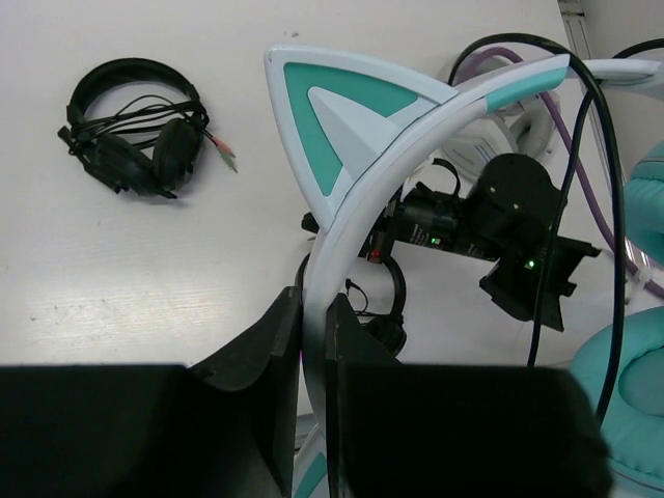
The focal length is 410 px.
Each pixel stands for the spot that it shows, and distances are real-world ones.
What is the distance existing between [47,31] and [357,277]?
52.9cm

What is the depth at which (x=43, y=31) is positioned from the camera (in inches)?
21.05

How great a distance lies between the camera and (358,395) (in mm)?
41

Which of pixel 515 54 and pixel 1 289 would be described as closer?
pixel 1 289

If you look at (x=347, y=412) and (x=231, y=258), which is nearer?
(x=347, y=412)

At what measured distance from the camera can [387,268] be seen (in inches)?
22.61

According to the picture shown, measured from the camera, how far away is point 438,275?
23.54 inches

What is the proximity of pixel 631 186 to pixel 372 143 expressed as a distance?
0.344 ft

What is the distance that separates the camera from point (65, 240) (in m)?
0.492

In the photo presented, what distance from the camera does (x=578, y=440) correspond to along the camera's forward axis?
0.031 metres

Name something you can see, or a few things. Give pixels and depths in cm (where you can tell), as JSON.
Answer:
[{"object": "cable", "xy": [617, 228]}, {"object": "headband", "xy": [415, 125], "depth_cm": 10.8}]

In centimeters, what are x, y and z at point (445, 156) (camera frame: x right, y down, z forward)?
(17.6, -15.0, 63.0)

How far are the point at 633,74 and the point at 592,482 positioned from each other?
5.35 inches

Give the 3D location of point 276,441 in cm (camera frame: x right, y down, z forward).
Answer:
(-1.2, 4.0, 8.5)

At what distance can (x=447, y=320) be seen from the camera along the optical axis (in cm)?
58.7

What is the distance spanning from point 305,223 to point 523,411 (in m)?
0.434

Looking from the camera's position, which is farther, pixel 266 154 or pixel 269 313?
pixel 266 154

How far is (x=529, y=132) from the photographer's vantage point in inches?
22.95
